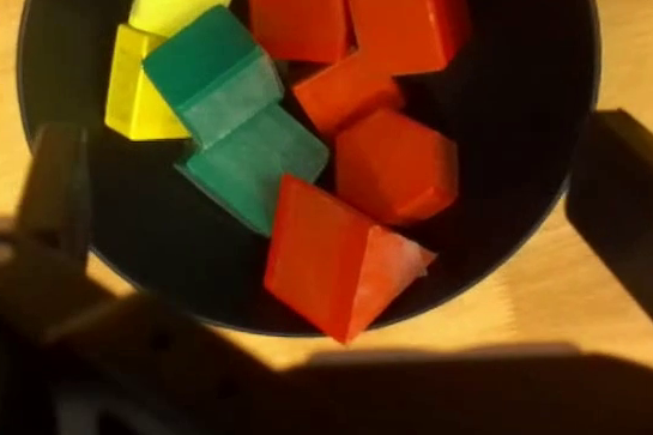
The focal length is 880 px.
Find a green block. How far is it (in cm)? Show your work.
Position in the image: (270, 147)
Endpoints: (221, 204), (294, 120)
Apparent size = √((294 - 221)² + (204 - 120)²) = 111 px
True size ≈ 3.8 cm
Depth = focal length × true size / apparent size = 880 × 3.8 / 111 = 30.1 cm
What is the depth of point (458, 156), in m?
0.297
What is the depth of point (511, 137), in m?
0.283
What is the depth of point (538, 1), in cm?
26.3
